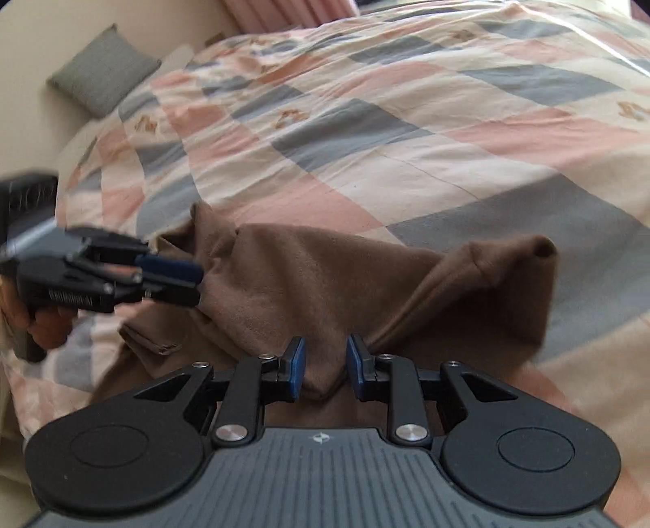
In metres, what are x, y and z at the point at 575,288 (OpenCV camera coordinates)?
(0.135, 0.005, 0.125)

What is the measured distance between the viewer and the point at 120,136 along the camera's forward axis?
1.946 ft

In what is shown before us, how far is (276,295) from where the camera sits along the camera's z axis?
177mm

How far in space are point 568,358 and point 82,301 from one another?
0.976 feet

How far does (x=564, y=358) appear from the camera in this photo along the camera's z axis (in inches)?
4.44

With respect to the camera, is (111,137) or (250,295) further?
(111,137)

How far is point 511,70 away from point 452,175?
0.242m

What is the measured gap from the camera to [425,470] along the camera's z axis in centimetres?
4.7

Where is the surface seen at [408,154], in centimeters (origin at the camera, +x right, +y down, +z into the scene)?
(7.3, -11.3, 25.1)

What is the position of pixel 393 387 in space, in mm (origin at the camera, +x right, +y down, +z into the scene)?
(18, 29, 78)

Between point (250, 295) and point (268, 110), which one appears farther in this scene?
point (268, 110)

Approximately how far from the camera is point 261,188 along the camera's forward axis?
13.04 inches

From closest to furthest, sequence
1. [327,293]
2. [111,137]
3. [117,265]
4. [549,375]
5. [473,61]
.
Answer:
[549,375] < [327,293] < [117,265] < [473,61] < [111,137]

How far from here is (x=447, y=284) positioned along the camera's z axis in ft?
0.403

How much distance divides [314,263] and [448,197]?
0.351 ft

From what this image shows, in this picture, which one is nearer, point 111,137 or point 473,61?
point 473,61

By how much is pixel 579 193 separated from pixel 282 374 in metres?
0.208

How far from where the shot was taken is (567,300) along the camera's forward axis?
125mm

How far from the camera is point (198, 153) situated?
1.595ft

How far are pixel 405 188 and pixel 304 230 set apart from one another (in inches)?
3.54

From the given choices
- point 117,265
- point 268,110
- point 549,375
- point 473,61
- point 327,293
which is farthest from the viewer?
point 268,110

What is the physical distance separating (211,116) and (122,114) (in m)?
0.332

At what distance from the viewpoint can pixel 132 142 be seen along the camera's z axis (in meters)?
0.579
